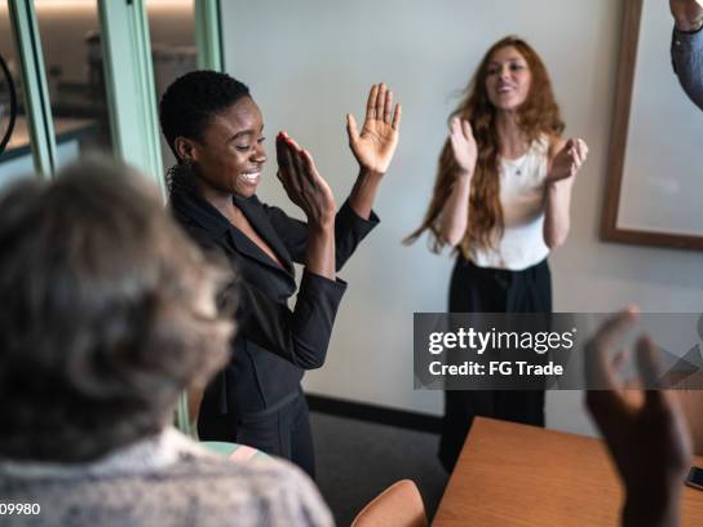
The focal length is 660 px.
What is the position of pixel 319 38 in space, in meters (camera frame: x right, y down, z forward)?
(-0.12, -0.87, 2.53)

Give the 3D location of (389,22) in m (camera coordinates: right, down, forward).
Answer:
(0.14, -0.89, 2.43)

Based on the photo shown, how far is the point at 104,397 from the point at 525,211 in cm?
183

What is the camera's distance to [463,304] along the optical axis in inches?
90.4

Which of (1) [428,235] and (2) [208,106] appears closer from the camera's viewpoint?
(2) [208,106]

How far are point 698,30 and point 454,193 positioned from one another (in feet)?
2.63

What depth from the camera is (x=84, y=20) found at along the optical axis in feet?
7.24

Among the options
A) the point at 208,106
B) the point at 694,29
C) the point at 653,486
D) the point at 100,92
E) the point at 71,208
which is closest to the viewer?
the point at 71,208

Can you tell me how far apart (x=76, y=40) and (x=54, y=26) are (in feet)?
1.34

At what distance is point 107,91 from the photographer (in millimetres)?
2192

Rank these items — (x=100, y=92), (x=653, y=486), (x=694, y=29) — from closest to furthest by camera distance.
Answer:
(x=653, y=486)
(x=694, y=29)
(x=100, y=92)

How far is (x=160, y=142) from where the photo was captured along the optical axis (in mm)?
2405

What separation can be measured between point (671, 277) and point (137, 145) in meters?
1.94

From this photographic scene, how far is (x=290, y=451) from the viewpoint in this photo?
1.61 meters

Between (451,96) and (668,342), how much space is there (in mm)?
1199

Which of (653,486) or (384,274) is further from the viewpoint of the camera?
(384,274)

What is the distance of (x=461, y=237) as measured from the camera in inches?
86.9

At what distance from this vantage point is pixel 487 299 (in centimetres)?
225

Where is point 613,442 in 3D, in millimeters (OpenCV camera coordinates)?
(267, 183, 678)

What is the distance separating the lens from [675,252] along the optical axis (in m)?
2.35

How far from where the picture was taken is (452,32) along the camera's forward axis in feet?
7.75

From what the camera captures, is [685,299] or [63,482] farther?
[685,299]

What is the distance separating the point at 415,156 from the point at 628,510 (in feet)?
6.50
